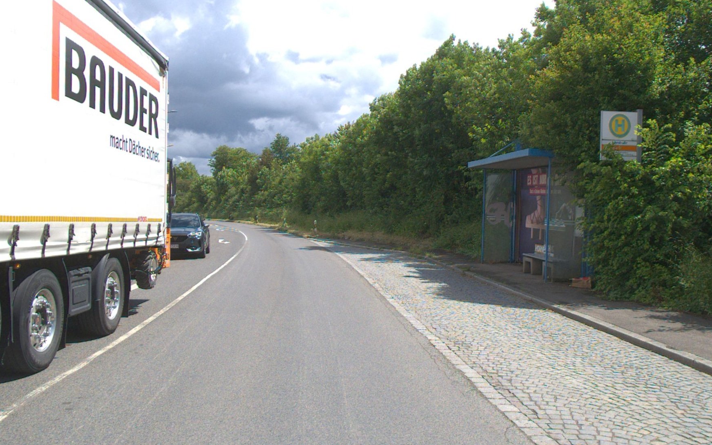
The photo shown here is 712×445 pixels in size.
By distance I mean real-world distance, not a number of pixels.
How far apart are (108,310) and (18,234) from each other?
2.73 metres

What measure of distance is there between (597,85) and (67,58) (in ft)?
33.3

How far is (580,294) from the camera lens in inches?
492

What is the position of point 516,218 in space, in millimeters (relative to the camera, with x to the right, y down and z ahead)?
(4761, -127, 19533)

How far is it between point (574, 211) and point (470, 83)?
28.1 ft

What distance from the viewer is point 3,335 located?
5594 mm

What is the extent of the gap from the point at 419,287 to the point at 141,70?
725cm

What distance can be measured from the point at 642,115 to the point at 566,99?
163 cm

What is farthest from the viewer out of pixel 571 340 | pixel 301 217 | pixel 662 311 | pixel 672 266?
pixel 301 217

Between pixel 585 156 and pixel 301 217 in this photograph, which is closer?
pixel 585 156

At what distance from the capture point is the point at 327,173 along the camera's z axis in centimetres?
4897

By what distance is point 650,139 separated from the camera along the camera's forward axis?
40.1 feet

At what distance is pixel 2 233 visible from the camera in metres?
5.43

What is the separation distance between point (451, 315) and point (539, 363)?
3118 millimetres

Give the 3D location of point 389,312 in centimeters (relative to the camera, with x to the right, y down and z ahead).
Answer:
(53, 134, 1028)

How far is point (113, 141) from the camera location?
8.04m

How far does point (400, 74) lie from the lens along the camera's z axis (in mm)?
30081

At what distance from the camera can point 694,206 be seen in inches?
464

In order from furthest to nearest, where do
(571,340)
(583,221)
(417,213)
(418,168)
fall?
(417,213), (418,168), (583,221), (571,340)

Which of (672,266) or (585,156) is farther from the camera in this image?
(585,156)

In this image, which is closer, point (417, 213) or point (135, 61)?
point (135, 61)

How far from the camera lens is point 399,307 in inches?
429

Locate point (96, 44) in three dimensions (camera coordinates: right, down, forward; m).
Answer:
(-2.98, -1.95, 7.47)
